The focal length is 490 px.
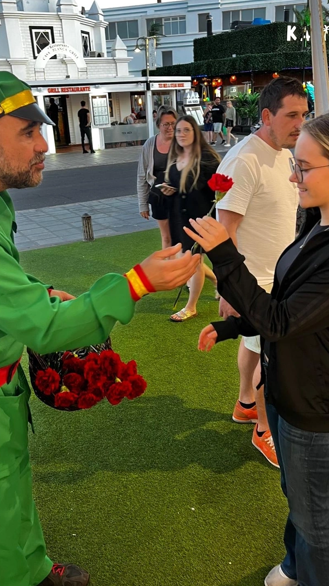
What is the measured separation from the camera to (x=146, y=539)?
8.44 feet

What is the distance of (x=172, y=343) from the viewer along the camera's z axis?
15.4ft

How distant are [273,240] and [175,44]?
55.1 metres

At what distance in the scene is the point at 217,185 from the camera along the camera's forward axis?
6.74 ft

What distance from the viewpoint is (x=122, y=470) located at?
307cm

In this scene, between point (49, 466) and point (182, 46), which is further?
point (182, 46)

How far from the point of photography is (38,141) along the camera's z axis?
5.53 ft

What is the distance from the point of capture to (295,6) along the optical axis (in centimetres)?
5011

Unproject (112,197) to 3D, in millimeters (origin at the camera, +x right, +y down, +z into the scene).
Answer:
(-1277, -2339, 12010)

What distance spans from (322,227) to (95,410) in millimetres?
2558

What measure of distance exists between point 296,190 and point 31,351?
73.5 inches

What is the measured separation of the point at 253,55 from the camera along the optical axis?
3185cm

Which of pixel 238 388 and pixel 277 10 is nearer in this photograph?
pixel 238 388

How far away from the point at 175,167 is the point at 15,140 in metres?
3.67

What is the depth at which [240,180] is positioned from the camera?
2.83 m

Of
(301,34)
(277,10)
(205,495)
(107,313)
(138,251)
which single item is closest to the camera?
(107,313)

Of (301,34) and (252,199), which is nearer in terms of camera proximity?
(252,199)

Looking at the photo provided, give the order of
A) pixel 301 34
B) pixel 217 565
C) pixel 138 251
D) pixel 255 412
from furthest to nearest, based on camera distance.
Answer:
pixel 301 34, pixel 138 251, pixel 255 412, pixel 217 565

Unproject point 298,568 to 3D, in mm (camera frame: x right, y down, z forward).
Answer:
(529, 1087, 1954)

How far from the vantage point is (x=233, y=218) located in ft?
9.67

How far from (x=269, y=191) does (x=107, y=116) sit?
77.5 ft

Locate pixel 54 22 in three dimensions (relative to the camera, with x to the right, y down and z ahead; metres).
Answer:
(-6.00, -14.72, 26.57)

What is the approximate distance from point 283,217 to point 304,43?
34.8 metres
